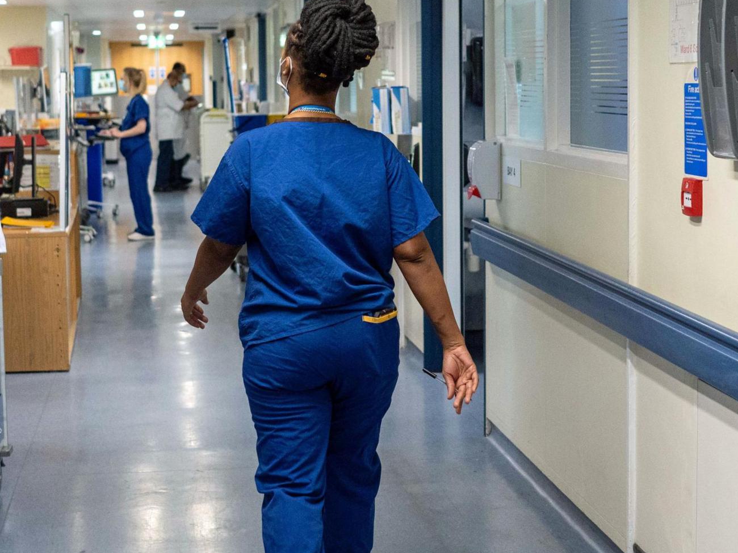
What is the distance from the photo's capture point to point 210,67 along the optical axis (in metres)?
27.6

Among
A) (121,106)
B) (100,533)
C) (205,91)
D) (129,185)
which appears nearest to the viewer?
(100,533)

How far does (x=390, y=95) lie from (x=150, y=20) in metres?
13.7

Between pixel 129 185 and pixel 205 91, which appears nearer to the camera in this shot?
pixel 129 185

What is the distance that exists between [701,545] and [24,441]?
2.85 meters

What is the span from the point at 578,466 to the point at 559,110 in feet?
3.60

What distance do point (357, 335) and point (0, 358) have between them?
1.98 metres

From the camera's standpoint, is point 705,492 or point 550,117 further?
point 550,117

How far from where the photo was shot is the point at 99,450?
476cm

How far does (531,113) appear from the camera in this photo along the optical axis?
14.6ft

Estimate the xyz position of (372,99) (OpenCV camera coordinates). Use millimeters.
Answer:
(17, -1041, 7605)

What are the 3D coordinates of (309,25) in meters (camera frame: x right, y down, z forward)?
(-0.13, -0.53, 2.71)

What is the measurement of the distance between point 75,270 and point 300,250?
5119mm

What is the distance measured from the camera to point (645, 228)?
10.5ft

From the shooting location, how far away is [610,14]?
3.65m

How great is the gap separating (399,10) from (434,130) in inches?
42.6

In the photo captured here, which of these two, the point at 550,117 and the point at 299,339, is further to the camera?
the point at 550,117

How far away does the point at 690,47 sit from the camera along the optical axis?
285cm

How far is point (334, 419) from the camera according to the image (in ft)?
9.24

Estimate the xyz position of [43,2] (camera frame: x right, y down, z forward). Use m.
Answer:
(-3.77, -3.19, 14.67)

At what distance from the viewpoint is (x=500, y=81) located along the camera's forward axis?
4808 millimetres

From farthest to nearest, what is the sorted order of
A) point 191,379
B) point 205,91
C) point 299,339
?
point 205,91
point 191,379
point 299,339

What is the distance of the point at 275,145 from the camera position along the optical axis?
8.79ft
